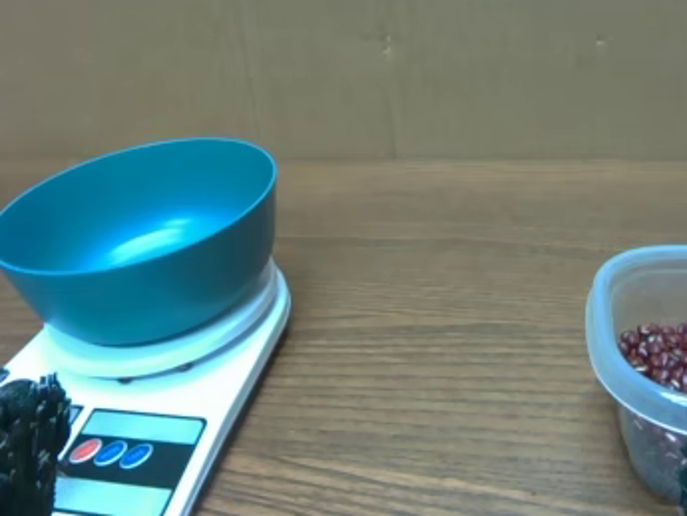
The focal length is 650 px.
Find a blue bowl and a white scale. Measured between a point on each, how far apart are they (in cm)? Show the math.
Blue bowl: pixel (132, 242), depth ≈ 44.9 cm
White scale: pixel (158, 397), depth ≈ 34.0 cm
Offset across the image ≈ 9.1 cm
Depth offset = 44.9 − 34.0 = 10.9 cm
Distance = √(offset across the image² + depth offset²) = √(9.1² + 10.9²) = 14.2 cm
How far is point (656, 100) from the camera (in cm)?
56.8
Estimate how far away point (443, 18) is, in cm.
58.7
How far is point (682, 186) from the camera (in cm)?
53.8
